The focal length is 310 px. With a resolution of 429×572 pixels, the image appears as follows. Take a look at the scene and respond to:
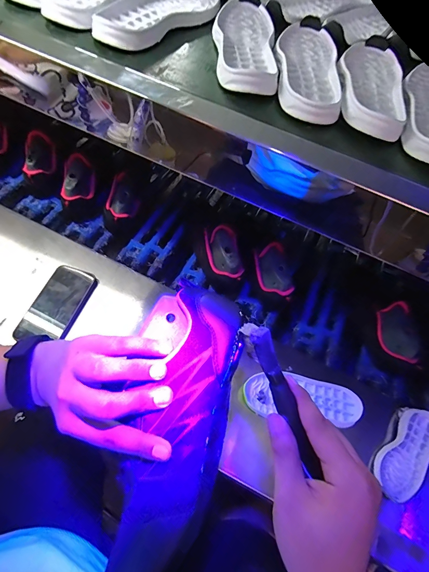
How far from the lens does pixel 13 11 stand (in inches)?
18.45

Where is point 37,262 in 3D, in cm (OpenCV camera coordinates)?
(-36.2, -4.8, 62.5)

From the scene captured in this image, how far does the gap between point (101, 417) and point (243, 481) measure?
331 millimetres

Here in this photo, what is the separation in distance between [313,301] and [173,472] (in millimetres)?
554

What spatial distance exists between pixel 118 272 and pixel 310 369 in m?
0.428

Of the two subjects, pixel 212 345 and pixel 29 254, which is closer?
pixel 212 345

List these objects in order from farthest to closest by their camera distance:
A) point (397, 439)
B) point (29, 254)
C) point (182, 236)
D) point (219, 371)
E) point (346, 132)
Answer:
point (182, 236) → point (29, 254) → point (397, 439) → point (346, 132) → point (219, 371)

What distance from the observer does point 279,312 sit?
665 millimetres

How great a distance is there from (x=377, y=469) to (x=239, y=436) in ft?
0.747

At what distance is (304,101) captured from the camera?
37.7cm

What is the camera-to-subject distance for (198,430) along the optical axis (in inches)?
9.06

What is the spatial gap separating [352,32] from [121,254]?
0.631 meters

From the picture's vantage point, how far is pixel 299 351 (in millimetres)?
624

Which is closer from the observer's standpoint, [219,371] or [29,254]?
[219,371]

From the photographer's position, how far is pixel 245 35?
49.3cm

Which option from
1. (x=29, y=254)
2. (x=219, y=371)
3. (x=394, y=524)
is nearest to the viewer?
(x=219, y=371)

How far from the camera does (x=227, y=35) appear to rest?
47.7 centimetres

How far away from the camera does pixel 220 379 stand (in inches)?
9.60

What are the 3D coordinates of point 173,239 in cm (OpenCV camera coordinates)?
(-10.1, -11.5, 74.5)

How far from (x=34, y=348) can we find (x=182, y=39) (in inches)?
19.59

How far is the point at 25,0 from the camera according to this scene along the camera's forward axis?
44.9 cm

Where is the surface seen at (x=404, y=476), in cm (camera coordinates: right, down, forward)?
(30.6, 30.6, 49.2)
